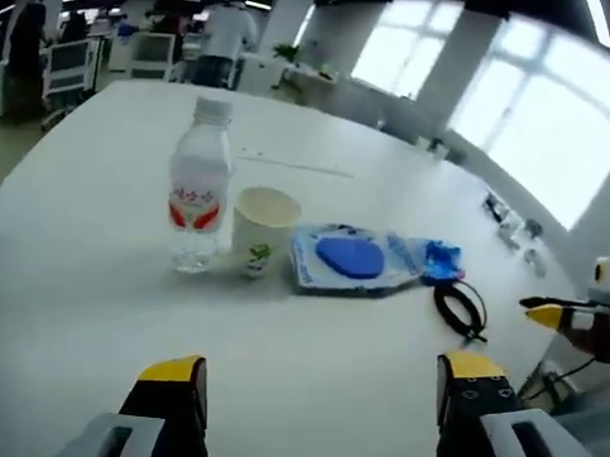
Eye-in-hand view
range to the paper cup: 27.8 centimeters
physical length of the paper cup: 9.4 centimeters
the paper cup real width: 5.6 centimeters
